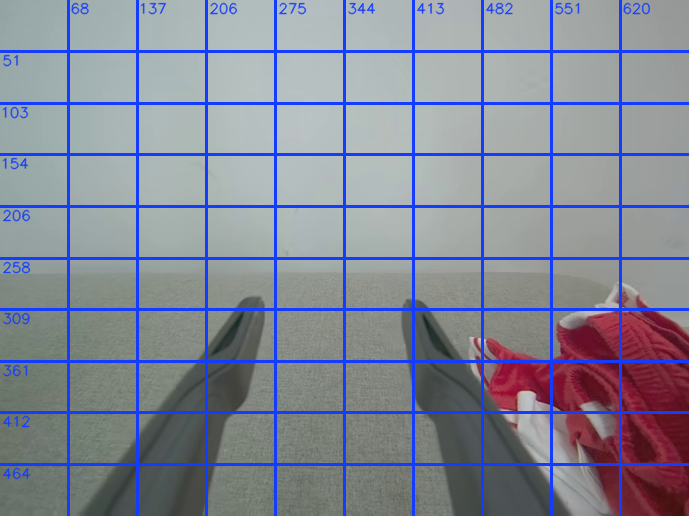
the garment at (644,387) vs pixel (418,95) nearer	the garment at (644,387)
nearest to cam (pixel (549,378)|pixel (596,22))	pixel (549,378)
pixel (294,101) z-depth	582 mm
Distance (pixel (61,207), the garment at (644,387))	895 mm
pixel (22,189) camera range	659 mm
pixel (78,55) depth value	556 mm
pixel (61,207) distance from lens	674 mm
